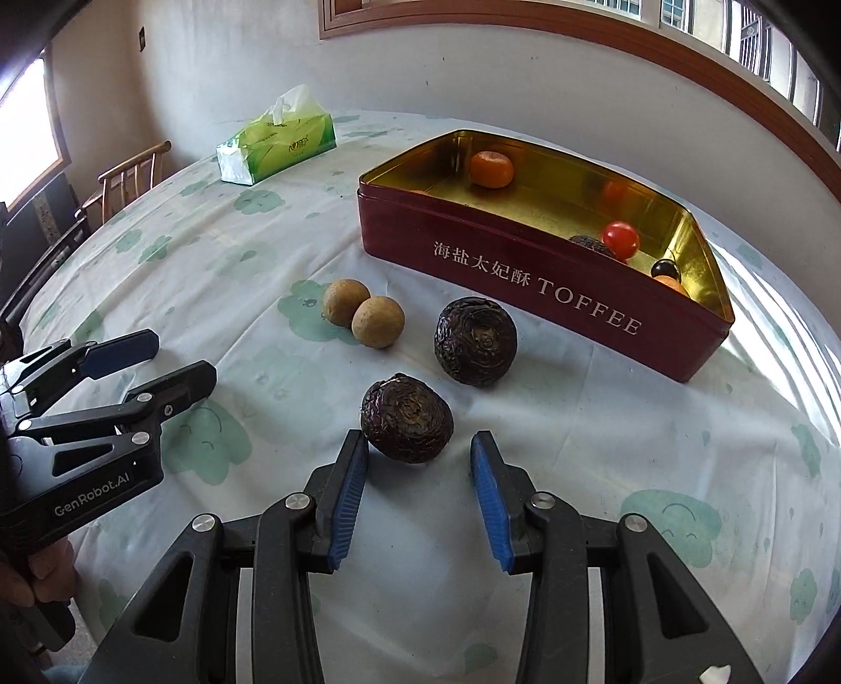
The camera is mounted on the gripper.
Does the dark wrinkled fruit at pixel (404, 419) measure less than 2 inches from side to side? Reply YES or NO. YES.
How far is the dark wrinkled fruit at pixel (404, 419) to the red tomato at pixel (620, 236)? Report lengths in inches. 8.3 inches.
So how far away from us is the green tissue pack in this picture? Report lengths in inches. 11.8 inches.
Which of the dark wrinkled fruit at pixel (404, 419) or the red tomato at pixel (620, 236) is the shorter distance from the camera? The dark wrinkled fruit.
